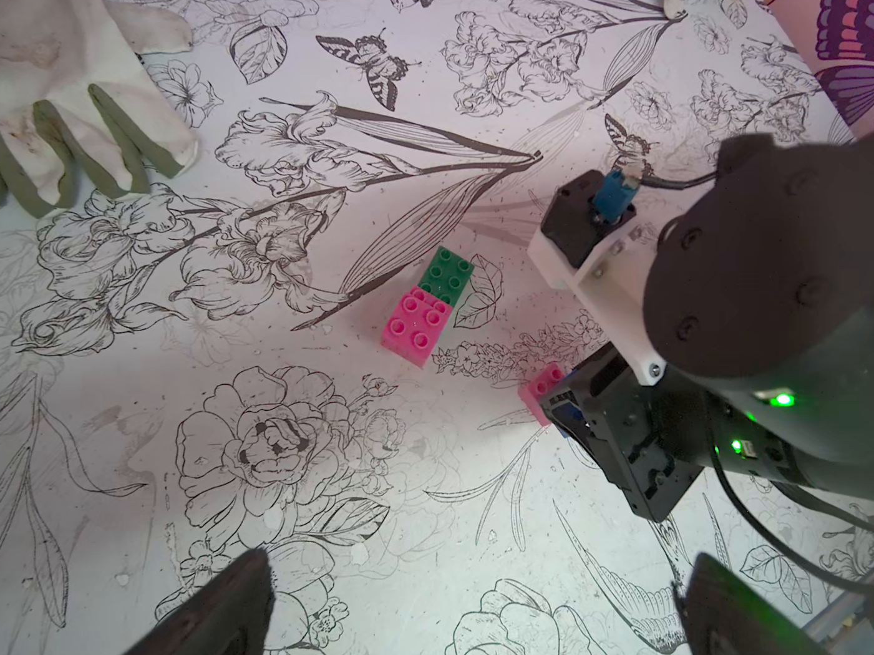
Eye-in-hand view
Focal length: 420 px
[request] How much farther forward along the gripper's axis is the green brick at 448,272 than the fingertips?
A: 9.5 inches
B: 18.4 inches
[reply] A: 9.5 inches
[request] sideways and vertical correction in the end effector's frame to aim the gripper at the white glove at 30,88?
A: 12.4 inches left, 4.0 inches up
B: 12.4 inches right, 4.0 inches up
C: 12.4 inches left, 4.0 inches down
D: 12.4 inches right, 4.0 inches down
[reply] A: 12.4 inches left, 4.0 inches up
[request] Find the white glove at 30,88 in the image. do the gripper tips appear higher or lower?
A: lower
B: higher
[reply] A: lower
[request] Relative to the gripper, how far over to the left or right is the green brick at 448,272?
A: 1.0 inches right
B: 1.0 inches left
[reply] B: 1.0 inches left
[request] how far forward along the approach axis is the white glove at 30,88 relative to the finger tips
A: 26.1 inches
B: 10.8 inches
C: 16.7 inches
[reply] B: 10.8 inches
